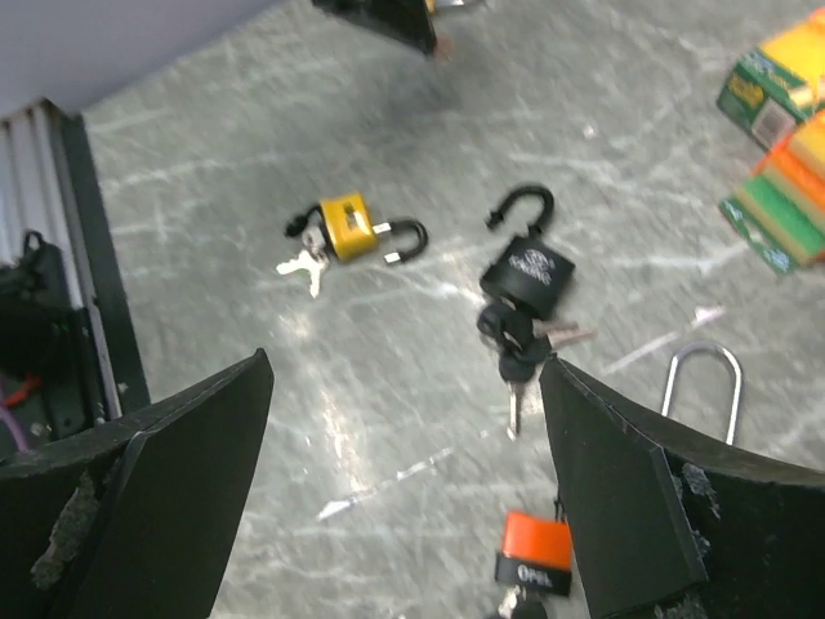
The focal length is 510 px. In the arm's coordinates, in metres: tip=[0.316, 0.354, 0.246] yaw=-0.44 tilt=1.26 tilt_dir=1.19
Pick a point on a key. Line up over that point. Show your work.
Key: pixel (313, 263)
Where the gripper would land: (479, 451)
Error right in the image: about -0.135 m
Error up in the image: about 0.157 m
Image right, in the arm's axes = (cos(yaw), sin(yaw)) = (cos(-0.44), sin(-0.44)) = (0.905, -0.426)
Image up, in the arm's axes = (-sin(yaw), cos(yaw)) = (0.426, 0.905)
Move = error right * image right + error up * image up = -0.135 * (0.905, -0.426) + 0.157 * (0.426, 0.905) = (-0.055, 0.200) m
Goal = tip + move = (0.316, 0.354) + (-0.055, 0.200) = (0.261, 0.554) m
Distance to move = sqrt((-0.055)^2 + 0.200^2) = 0.207 m
Already lined up (within 0.02 m)? 0.207 >= 0.02, so no
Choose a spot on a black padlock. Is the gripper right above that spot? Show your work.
Black padlock: pixel (529, 277)
Where the gripper would land: (479, 451)
Error right in the image: about 0.043 m
Error up in the image: about 0.115 m
Image right, in the arm's axes = (cos(yaw), sin(yaw)) = (cos(-0.44), sin(-0.44)) = (0.905, -0.426)
Image up, in the arm's axes = (-sin(yaw), cos(yaw)) = (0.426, 0.905)
Move = error right * image right + error up * image up = 0.043 * (0.905, -0.426) + 0.115 * (0.426, 0.905) = (0.088, 0.086) m
Goal = tip + move = (0.316, 0.354) + (0.088, 0.086) = (0.404, 0.440) m
Distance to move = sqrt(0.088^2 + 0.086^2) = 0.123 m
Lined up (within 0.02 m)? 0.123 >= 0.02, so no
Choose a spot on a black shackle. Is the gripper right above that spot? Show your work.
Black shackle: pixel (534, 190)
Where the gripper would land: (479, 451)
Error right in the image: about 0.054 m
Error up in the image: about 0.202 m
Image right, in the arm's axes = (cos(yaw), sin(yaw)) = (cos(-0.44), sin(-0.44)) = (0.905, -0.426)
Image up, in the arm's axes = (-sin(yaw), cos(yaw)) = (0.426, 0.905)
Move = error right * image right + error up * image up = 0.054 * (0.905, -0.426) + 0.202 * (0.426, 0.905) = (0.135, 0.160) m
Goal = tip + move = (0.316, 0.354) + (0.135, 0.160) = (0.451, 0.514) m
Distance to move = sqrt(0.135^2 + 0.160^2) = 0.209 m
Lined up (within 0.02 m)? 0.209 >= 0.02, so no
